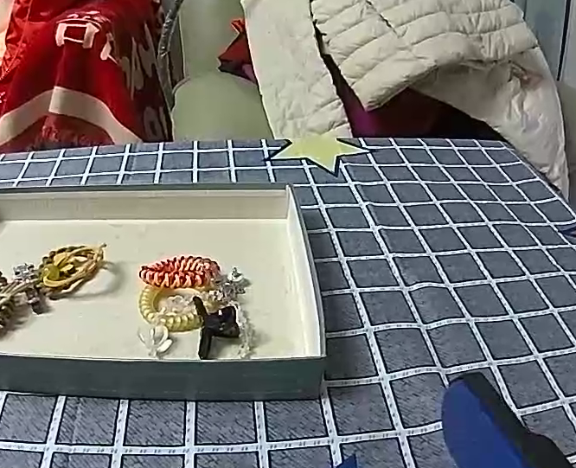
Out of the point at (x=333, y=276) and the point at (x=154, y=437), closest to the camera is the point at (x=154, y=437).
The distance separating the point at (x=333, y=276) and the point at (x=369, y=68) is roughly 47.3cm.
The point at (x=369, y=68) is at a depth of 77.9cm.
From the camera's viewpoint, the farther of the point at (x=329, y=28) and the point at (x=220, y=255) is the point at (x=329, y=28).
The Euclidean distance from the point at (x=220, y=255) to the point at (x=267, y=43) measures 61.4cm.
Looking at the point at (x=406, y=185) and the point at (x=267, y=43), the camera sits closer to the point at (x=406, y=185).
